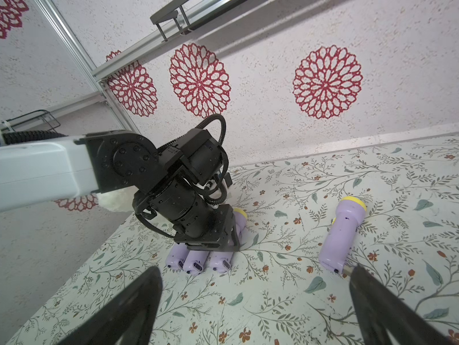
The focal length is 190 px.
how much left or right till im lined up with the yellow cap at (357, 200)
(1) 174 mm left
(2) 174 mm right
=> 2
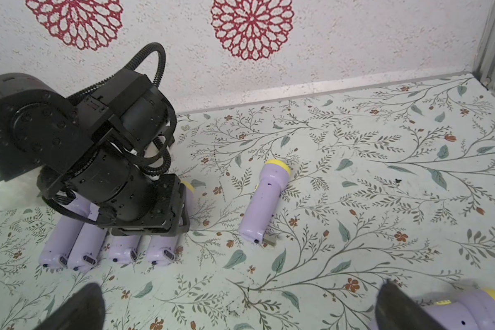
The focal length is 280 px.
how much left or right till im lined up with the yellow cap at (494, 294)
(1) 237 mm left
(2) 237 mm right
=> 2
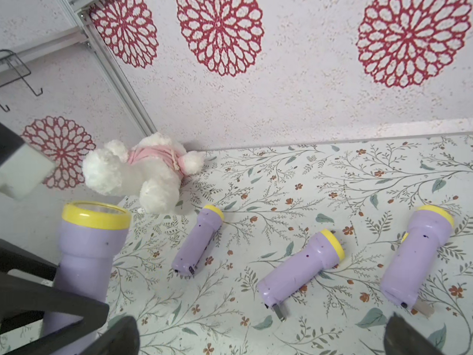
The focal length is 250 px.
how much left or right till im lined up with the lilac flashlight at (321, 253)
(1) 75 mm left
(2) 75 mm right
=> 2
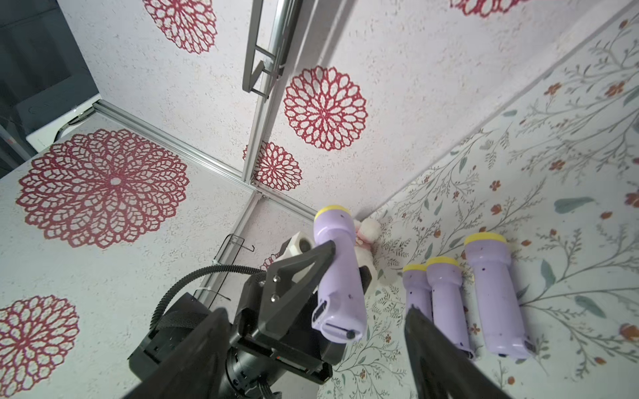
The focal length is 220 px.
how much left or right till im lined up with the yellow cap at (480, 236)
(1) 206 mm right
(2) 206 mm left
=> 1
